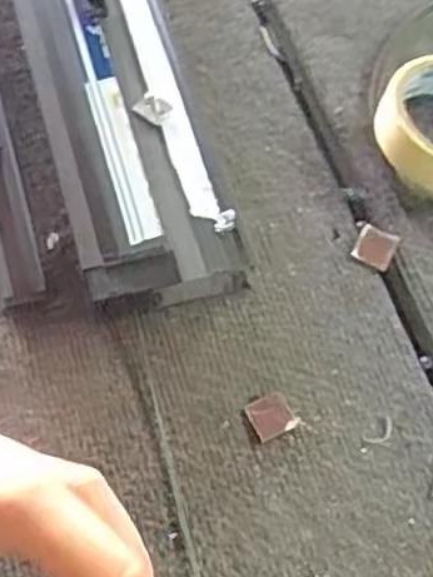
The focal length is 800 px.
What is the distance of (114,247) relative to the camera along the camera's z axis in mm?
424

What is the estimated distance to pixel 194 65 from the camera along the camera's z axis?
53.1 centimetres

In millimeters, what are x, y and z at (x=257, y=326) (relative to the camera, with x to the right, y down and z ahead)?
(22, 20, 430)

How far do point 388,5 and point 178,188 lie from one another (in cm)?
22.7

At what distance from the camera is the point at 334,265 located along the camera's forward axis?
0.453 meters

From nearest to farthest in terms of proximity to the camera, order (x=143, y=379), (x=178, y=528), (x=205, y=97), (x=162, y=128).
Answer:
(x=178, y=528) → (x=143, y=379) → (x=162, y=128) → (x=205, y=97)

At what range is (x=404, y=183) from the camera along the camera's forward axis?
18.89 inches

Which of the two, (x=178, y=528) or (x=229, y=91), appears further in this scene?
(x=229, y=91)

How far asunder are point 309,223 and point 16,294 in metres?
0.171

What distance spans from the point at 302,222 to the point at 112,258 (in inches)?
4.60

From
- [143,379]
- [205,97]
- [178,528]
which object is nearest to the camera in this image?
[178,528]

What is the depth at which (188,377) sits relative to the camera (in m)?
0.411

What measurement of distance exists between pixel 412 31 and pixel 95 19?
20.9cm

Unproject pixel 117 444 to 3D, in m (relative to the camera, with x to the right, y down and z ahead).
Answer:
(-0.049, 0.077, 0.386)

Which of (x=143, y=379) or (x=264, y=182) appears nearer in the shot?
(x=143, y=379)

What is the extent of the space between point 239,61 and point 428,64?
118 millimetres

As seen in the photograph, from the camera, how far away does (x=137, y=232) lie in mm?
429

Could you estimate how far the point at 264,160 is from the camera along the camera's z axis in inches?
19.51

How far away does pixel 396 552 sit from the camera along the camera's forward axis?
0.366 m

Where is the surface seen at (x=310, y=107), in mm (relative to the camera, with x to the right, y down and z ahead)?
(59, -112, 520)

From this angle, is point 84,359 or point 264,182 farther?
point 264,182

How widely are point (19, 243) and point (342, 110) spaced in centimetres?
21.9

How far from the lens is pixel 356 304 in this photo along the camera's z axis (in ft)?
1.446
